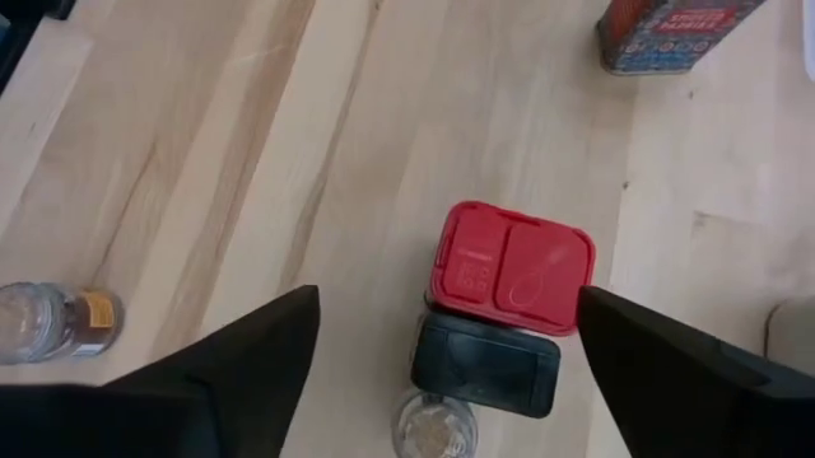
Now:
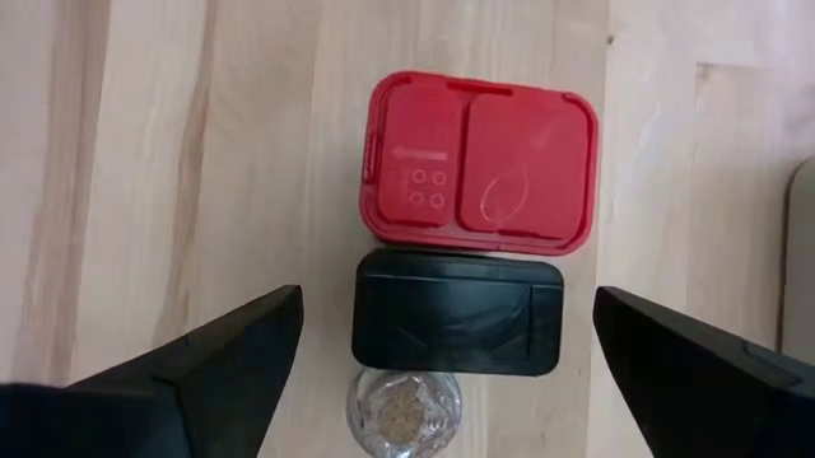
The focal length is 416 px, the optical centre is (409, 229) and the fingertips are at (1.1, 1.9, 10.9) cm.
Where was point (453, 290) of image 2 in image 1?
[483, 346]
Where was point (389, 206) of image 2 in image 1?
[449, 284]
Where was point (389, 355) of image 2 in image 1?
[433, 383]
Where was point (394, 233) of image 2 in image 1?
[449, 302]
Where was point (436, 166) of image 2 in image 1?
[483, 264]
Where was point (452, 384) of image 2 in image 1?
[472, 422]
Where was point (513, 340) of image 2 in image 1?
[521, 389]
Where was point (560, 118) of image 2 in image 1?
[569, 245]
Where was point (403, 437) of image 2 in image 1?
[432, 453]
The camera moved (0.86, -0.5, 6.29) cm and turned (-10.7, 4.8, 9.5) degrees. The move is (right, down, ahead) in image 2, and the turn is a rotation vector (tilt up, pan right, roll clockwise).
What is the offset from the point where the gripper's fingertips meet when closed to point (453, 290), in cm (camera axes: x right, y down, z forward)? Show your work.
Match in image 1: (483, 346)
Lens distortion: small
With the camera's turn undone = (483, 346) rotated by (10.7, -4.8, -9.5) degrees = (457, 255)
Shift in y = 255 - 290 = -35 px
Pixels from centre = 255 - 229 = 26 px
Depth = (focal length × move down - pixels from centre × move ahead) / shift = (416 × (-0.5) - 26 × 6.29) / (-35) = (-208 - 163.54) / (-35) = -371.54 / (-35) = 10.6 cm
Right of the camera = (x - centre x) × depth / focal length = (453 - 409) × 10.6 / 416 = 1.1 cm
Down from the camera = (y - centre y) × depth / focal length = (290 - 229) × 10.6 / 416 = 1.6 cm
From the fingertips = (right, down, depth) - fingertips = (1.1, 1.6, 10.6) - (1.1, 1.9, 10.9) = (0.0, -0.3, -0.3) cm
Between the fingers? yes
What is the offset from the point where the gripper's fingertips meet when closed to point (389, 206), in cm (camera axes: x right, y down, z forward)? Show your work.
Match in image 1: (449, 284)
Lens distortion: small
With the camera's turn undone = (449, 284) rotated by (10.7, -4.8, -9.5) degrees = (416, 202)
Shift in x = 416 - 389 = 27 px
Pixels from centre = 416 - 409 = 7 px
Depth = (focal length × move right - pixels from centre × move ahead) / shift = (416 × 0.86 - 7 × 6.29) / 27 = (357.76 - 44.03) / 27 = 313.73 / 27 = 11.6 cm
Right of the camera = (x - centre x) × depth / focal length = (389 - 409) × 11.6 / 416 = -0.6 cm
Down from the camera = (y - centre y) × depth / focal length = (206 - 229) × 11.6 / 416 = -0.6 cm
From the fingertips = (right, down, depth) - fingertips = (-0.6, -0.6, 11.6) - (1.1, 1.9, 10.9) = (-1.7, -2.5, 0.7) cm
Between the fingers? no
